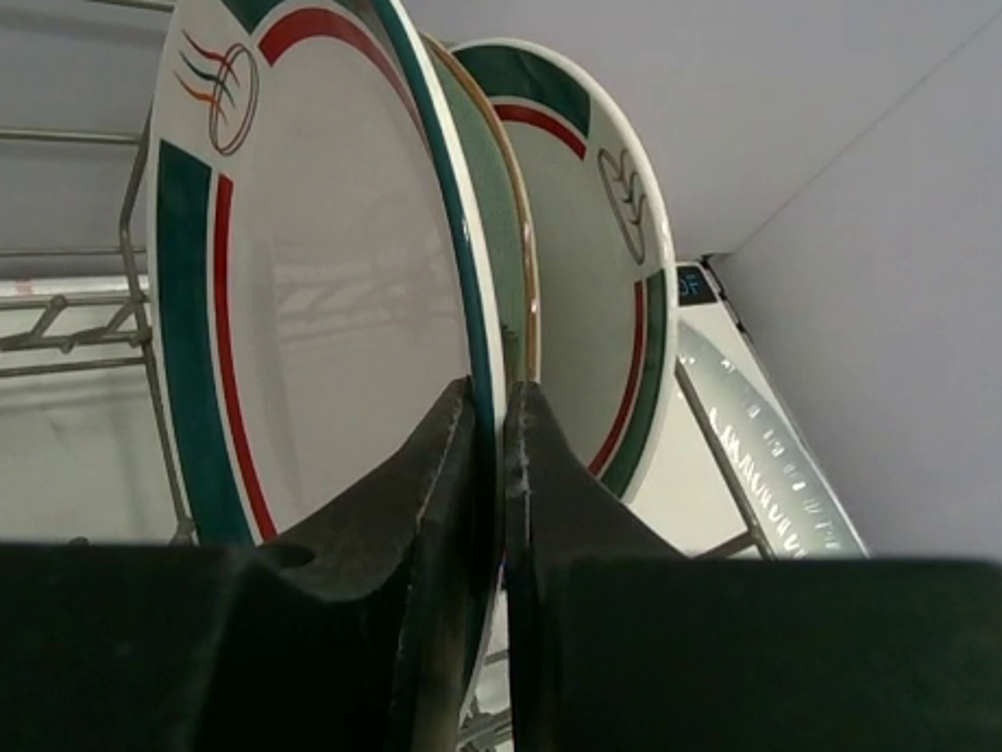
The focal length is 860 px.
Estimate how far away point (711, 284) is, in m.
0.66
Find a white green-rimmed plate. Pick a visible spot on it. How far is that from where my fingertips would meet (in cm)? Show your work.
Where the fingertips would meet: pixel (494, 402), depth ≈ 14.9 cm
White green-rimmed plate: pixel (608, 310), depth ≈ 27.0 cm
Forward = object depth - fingertip depth = 27.0 - 14.9 = 12.1 cm
Right of the fingertips ≈ 3.1 cm
Down from the fingertips ≈ -1.5 cm
Distance = sqrt(forward^2 + right^2 + down^2) = sqrt(12.1^2 + 3.1^2 + (-1.5)^2) = 12.6 cm
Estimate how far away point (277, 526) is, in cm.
24.9
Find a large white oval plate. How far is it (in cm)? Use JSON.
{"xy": [323, 295], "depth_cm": 22.9}
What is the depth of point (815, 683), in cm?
3.1
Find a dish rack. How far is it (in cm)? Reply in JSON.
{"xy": [66, 328], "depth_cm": 36.1}
